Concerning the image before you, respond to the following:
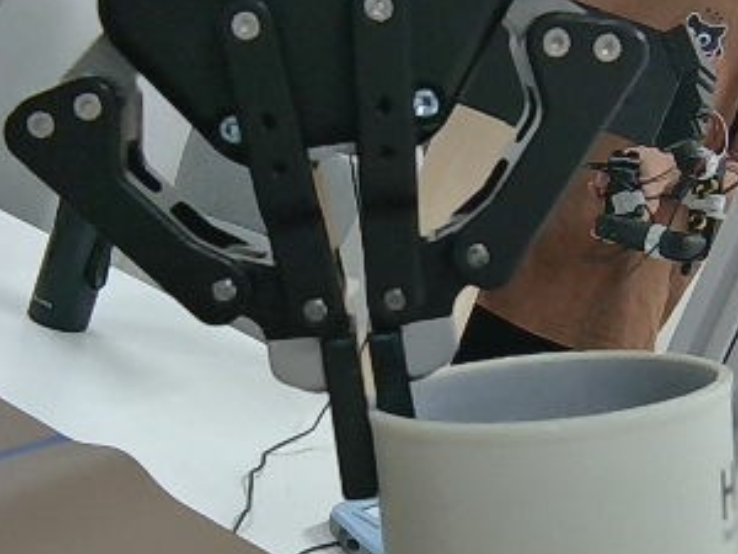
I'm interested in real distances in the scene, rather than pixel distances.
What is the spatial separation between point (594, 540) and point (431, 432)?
0.117 feet

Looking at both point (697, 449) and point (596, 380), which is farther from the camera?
point (596, 380)

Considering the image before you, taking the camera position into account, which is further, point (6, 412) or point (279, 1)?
point (6, 412)

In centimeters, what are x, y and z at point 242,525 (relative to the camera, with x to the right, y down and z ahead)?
(-11.4, 22.3, 101.6)

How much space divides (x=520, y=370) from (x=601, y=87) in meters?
0.08

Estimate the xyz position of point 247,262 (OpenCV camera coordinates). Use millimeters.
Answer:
(-24, -3, 230)

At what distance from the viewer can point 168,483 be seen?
3.437 ft

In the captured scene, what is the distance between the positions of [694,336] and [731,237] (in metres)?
0.06

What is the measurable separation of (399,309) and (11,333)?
44.00 inches

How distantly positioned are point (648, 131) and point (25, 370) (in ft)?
2.32

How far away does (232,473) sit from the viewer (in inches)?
43.99

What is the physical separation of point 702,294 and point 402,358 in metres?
0.41

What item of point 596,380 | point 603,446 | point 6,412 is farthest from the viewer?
point 6,412

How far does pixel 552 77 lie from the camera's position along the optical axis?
221mm

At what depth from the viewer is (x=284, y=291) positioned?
22.8 cm

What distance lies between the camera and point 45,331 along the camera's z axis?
1314 millimetres

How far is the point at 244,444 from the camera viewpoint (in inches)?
47.13

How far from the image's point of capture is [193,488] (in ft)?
3.45

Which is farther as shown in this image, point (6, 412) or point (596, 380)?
point (6, 412)

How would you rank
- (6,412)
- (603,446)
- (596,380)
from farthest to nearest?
(6,412)
(596,380)
(603,446)

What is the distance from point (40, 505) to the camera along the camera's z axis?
2.357ft

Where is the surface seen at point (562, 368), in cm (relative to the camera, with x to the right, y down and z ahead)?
(4.7, 2.2, 27.3)

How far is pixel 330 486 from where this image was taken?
1.16 metres
